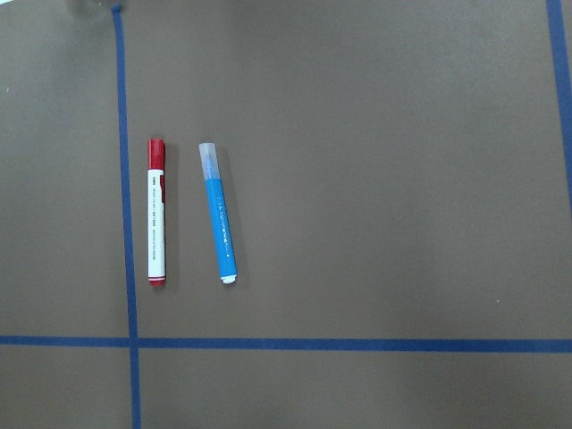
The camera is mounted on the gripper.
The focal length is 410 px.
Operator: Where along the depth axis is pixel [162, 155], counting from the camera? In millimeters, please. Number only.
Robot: 409
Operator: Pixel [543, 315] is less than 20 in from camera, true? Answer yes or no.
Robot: Yes.
